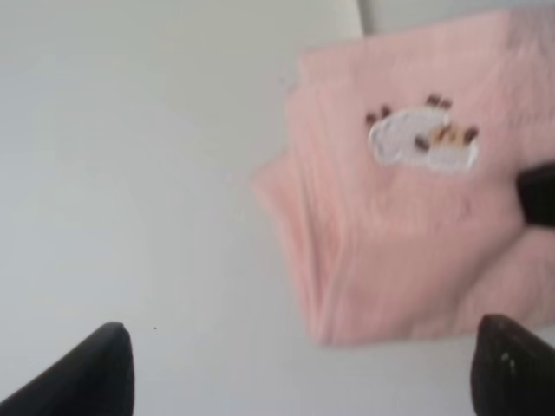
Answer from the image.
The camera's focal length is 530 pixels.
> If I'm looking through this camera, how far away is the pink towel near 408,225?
Around 33.5 cm
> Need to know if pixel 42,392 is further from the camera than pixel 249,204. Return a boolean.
False
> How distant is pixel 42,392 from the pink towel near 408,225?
Around 28.1 cm
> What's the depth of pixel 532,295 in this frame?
Around 33.5 cm
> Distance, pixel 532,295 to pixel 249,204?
Around 19.0 cm
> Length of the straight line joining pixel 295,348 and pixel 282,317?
Around 2.3 cm
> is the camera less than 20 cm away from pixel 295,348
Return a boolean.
False
